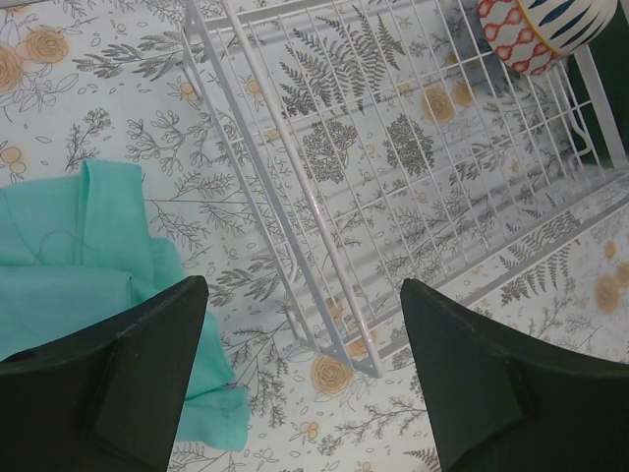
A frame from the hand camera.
Question: how far forward along the tool axis is the patterned bowl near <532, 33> relative to the finger tips
Tell me briefly.
Answer: Estimated 283 millimeters.

Question: How far is the dish rack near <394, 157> from the end of the gripper fingers? Tell me briefly.
Answer: About 267 millimeters.

Question: how far is the teal cloth near <82, 260> away from the gripper tips
Tell me briefly.
Answer: 189 millimeters in a straight line.

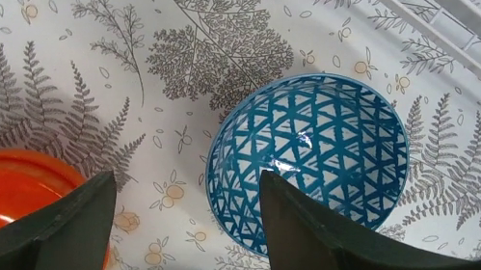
Question: how far forward along the tool axis is the rack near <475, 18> relative to the finger tips
Tell me briefly.
Answer: Estimated 48 millimeters.

Question: How far is the patterned bowl near <319, 129> from the end of the gripper fingers? Tell me briefly.
Answer: About 140 millimeters.

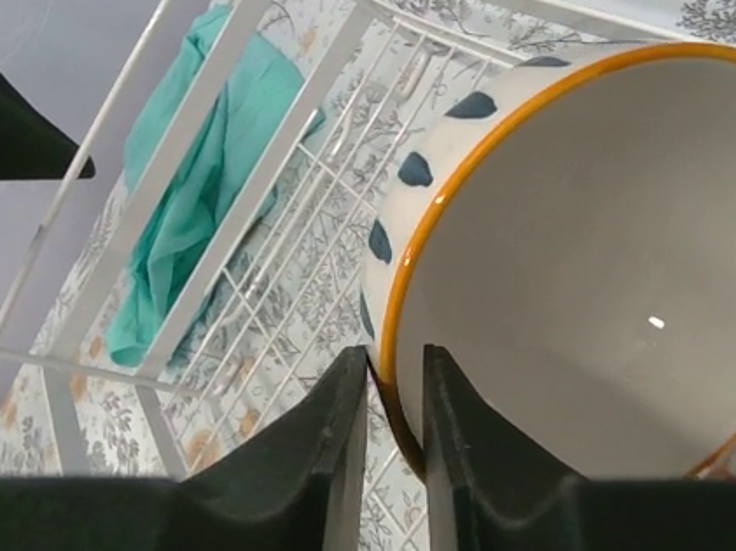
Question: how far forward along the tool axis is the dish rack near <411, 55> relative to the finger tips
Tell me briefly.
Answer: Estimated 276 millimeters.

Question: How far is the patterned bowl near <583, 231> from the end of the gripper fingers? Tell me briefly.
Answer: About 57 millimeters.

